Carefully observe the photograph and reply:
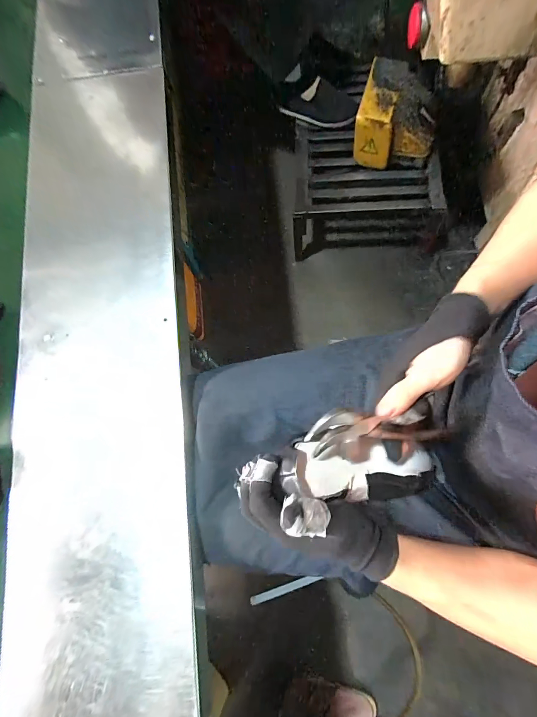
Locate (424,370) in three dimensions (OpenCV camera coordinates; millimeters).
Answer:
(140, 12, 283)

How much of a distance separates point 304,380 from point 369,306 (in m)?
0.91

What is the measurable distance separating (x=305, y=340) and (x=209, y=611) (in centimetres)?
94.6

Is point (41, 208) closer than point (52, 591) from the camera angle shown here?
No

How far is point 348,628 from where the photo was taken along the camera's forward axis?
969 mm

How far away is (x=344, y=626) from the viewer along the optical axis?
97.6cm

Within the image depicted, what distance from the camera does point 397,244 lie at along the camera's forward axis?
1215 millimetres

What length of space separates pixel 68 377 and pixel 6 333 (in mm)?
128

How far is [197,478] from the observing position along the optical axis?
0.44 metres

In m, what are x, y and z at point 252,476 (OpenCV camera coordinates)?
(-0.013, 0.107, 0.289)

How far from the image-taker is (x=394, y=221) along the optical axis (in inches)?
48.13

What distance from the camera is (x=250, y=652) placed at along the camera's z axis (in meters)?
0.91

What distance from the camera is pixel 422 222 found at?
3.928ft

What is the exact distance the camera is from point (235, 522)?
40.6 cm

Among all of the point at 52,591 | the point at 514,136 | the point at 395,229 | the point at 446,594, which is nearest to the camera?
the point at 446,594

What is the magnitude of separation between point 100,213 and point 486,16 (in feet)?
2.31

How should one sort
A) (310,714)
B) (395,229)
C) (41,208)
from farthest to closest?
(395,229)
(310,714)
(41,208)

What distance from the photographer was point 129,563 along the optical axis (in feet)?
1.29

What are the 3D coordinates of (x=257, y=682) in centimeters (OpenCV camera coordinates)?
(-2.6, 89.2, 85.2)

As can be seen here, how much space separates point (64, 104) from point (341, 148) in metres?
0.78

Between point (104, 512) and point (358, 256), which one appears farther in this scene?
point (358, 256)

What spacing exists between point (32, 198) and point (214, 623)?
1.13 metres

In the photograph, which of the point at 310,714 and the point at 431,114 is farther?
the point at 431,114
